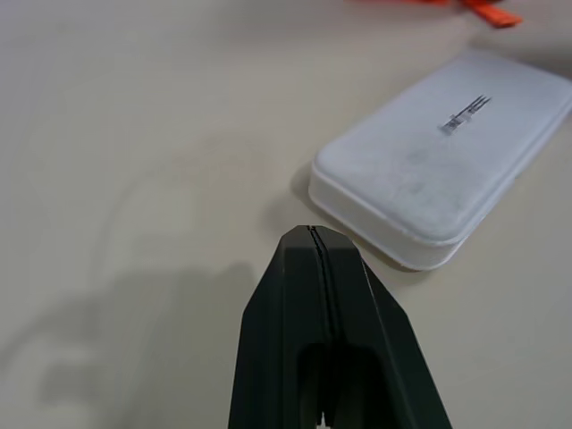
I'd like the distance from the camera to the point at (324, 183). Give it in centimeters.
15.0 cm

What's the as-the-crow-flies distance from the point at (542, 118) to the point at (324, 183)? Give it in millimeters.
123 mm

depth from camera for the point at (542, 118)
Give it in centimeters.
17.7 cm

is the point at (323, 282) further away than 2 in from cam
yes

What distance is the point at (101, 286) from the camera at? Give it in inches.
5.5 in

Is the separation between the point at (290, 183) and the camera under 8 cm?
no

